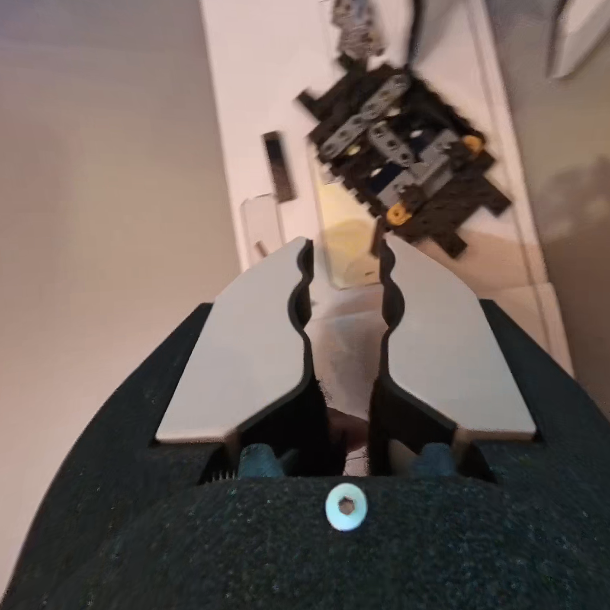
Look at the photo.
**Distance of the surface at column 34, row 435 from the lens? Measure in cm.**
Maybe 19.0 centimetres.

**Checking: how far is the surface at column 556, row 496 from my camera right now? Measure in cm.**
The camera is 5.3 centimetres from the surface at column 556, row 496.

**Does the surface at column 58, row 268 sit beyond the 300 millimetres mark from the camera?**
No.

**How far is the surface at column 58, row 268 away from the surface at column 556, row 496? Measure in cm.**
Just about 21.0 centimetres.

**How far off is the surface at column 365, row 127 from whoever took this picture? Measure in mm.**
Somewhere near 140 millimetres.

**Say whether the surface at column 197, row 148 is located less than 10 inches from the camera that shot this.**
Yes.

